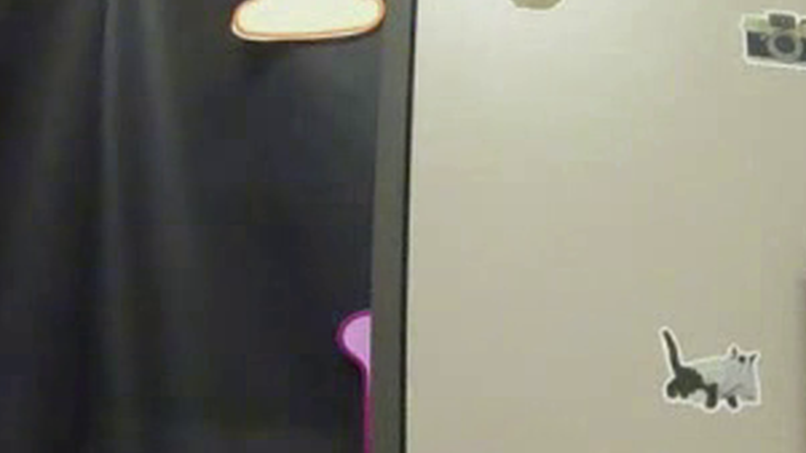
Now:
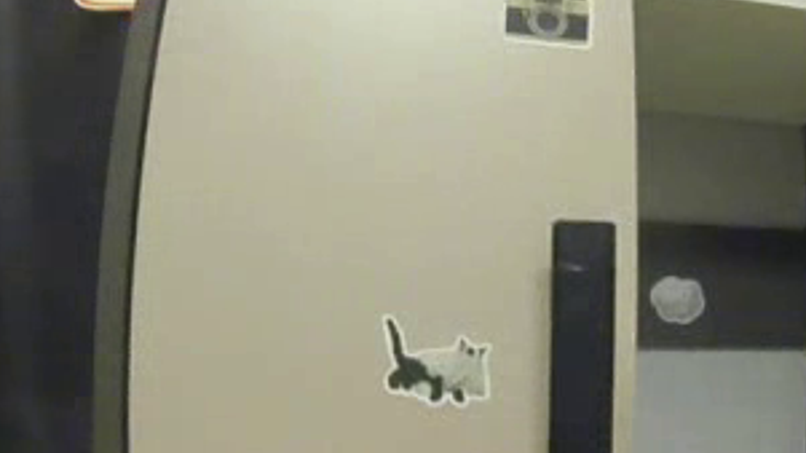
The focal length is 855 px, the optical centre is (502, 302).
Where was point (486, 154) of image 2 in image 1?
[741, 171]
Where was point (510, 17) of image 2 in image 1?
[749, 41]
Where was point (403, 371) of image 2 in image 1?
[680, 380]
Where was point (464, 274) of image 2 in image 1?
[727, 285]
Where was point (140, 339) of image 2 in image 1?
[415, 354]
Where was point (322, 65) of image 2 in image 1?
[581, 85]
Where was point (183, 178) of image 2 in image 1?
[452, 194]
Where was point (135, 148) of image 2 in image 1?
[400, 165]
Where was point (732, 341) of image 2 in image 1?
out of view
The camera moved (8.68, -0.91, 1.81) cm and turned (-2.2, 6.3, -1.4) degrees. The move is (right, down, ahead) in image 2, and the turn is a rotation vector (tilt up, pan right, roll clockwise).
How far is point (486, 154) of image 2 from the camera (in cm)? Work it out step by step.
Same point in image 1: (741, 171)
Lens distortion: too large to triangulate
Depth ~ 41.3 cm
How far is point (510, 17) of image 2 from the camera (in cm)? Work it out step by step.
Same point in image 1: (749, 41)
Lens distortion: too large to triangulate
Depth ~ 42.0 cm
